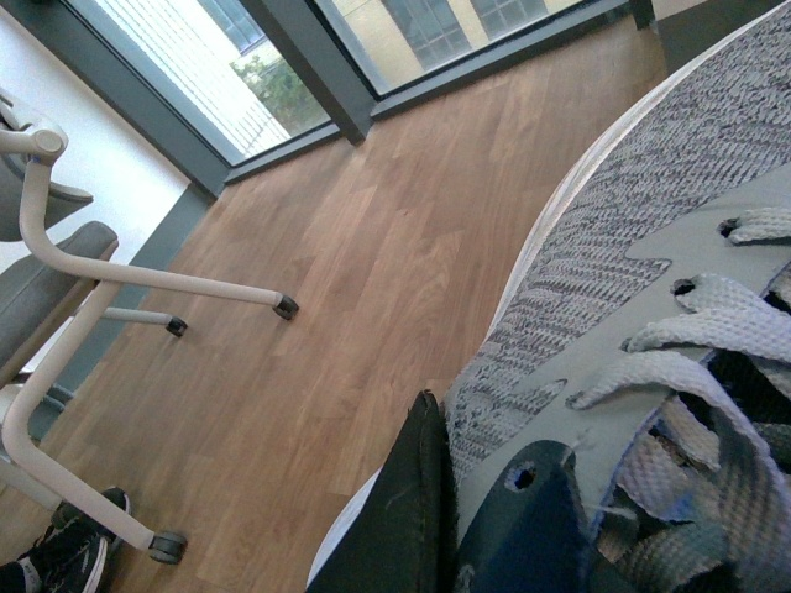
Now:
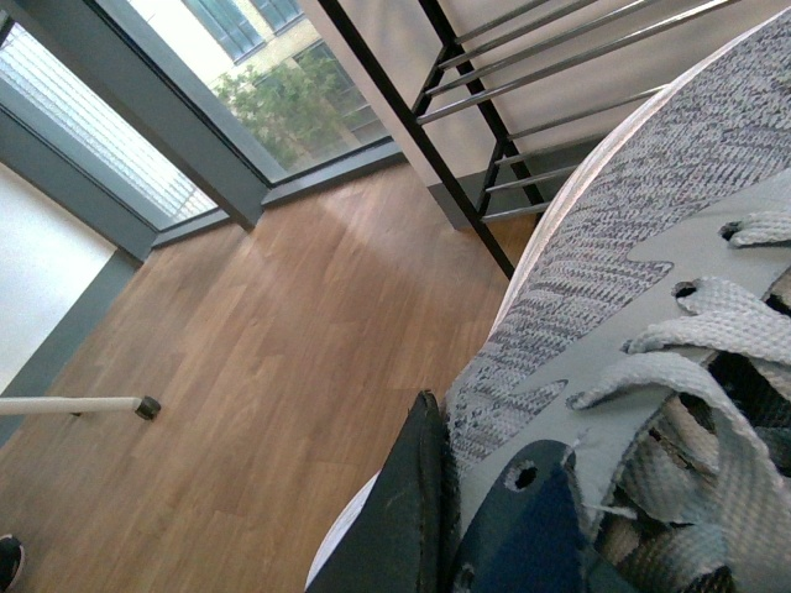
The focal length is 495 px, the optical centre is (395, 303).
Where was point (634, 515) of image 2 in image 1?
on the gripper
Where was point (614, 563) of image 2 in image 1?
on the gripper
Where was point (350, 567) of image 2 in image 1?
on the gripper
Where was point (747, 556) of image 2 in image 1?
moved
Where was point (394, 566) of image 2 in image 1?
on the gripper
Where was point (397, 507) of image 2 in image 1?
on the gripper
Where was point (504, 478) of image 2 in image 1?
on the gripper
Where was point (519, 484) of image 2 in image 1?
on the gripper
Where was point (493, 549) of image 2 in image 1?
on the gripper
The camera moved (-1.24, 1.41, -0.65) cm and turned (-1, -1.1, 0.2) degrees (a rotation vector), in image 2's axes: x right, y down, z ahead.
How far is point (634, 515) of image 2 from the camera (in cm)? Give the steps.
In image 1: it moves with the camera, so can't triangulate
Depth ≈ 7.5 cm
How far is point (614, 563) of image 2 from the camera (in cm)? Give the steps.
In image 1: it moves with the camera, so can't triangulate
Depth ≈ 7.7 cm
